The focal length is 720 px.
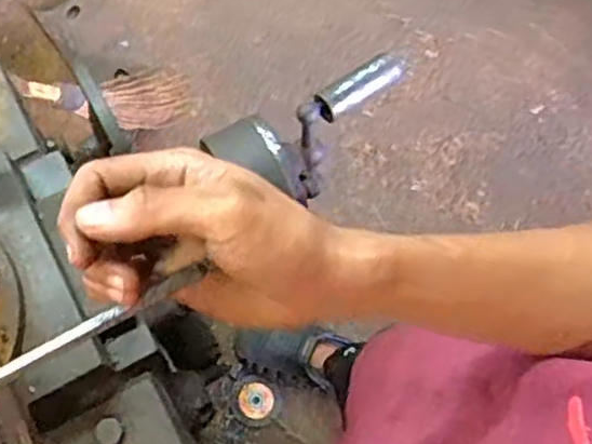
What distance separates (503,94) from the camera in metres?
1.676

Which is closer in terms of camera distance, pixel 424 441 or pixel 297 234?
pixel 297 234

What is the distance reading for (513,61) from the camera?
5.560ft

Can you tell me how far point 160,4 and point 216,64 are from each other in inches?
7.48

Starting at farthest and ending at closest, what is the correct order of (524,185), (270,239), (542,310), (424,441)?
(524,185) → (424,441) → (542,310) → (270,239)

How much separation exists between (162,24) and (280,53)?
28.3cm

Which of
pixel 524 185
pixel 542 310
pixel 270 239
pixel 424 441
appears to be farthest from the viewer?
pixel 524 185

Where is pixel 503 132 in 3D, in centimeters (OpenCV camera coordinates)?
(46.2, -20.0, 164.9)

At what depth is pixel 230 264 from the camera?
0.992 feet

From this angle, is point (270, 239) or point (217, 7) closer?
point (270, 239)

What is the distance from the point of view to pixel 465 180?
5.270 feet

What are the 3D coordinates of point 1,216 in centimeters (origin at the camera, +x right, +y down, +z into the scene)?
(-24.0, -0.4, 57.5)

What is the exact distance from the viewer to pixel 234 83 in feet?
5.641

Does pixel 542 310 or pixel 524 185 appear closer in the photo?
pixel 542 310

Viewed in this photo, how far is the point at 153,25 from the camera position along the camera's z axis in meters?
1.634

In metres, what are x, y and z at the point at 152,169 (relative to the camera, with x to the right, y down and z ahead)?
(-0.063, -0.023, 0.314)

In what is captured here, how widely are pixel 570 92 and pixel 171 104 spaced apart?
0.900 m

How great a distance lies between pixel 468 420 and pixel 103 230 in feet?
0.894

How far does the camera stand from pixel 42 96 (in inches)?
49.46

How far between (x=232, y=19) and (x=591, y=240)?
4.671 ft

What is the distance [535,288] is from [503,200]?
1.276 metres

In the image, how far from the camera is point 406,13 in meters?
1.750

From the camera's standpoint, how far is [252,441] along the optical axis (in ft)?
4.583
